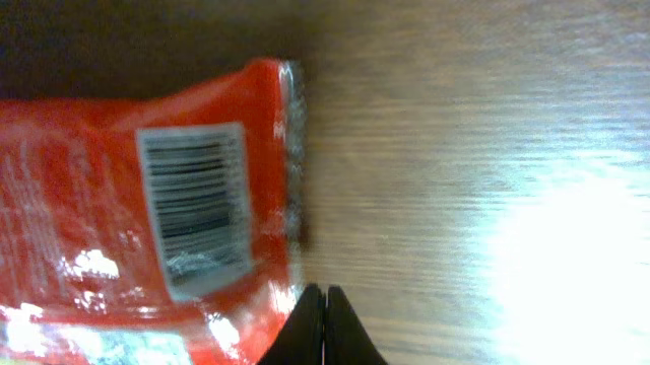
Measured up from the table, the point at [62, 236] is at 0.03 meters.
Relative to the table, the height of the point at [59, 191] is 0.03 meters.
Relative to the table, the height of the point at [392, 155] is 0.00 meters.
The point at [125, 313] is 0.04 meters above the table.
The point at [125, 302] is 0.04 meters above the table.
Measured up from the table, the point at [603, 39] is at 0.00 meters.
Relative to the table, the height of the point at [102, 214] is 0.03 meters.
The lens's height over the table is 0.08 meters.
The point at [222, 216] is 0.02 meters above the table.
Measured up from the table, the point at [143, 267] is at 0.03 meters.
